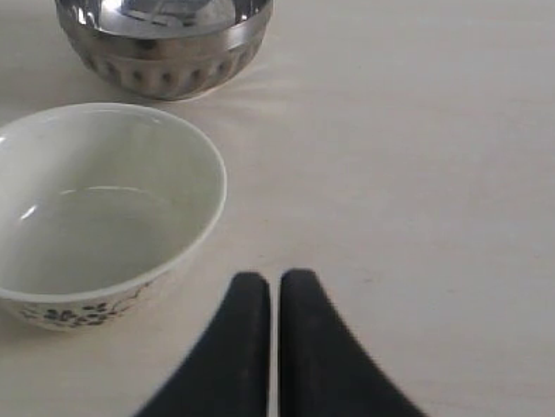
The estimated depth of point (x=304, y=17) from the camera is 55.1 cm.
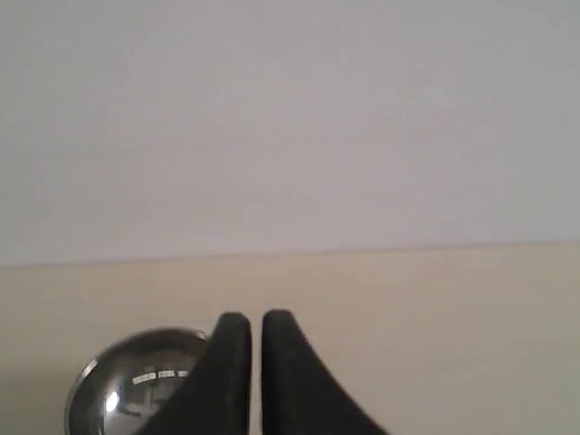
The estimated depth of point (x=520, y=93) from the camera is 54.2 cm.
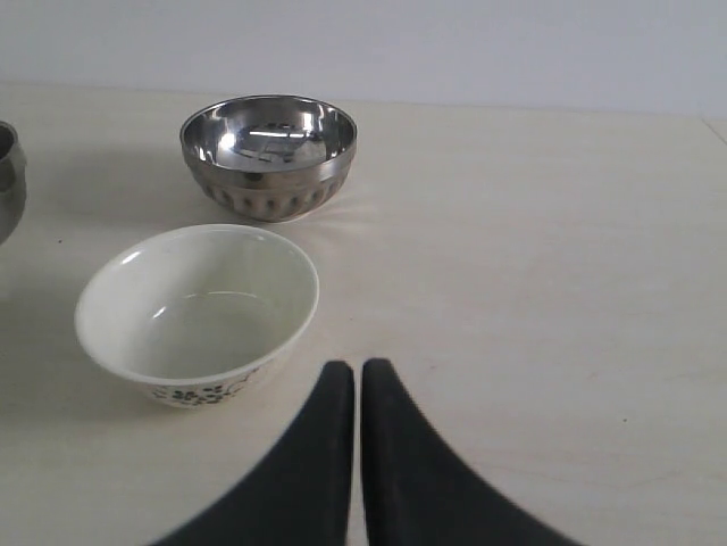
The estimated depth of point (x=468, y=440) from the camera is 30.0 cm.
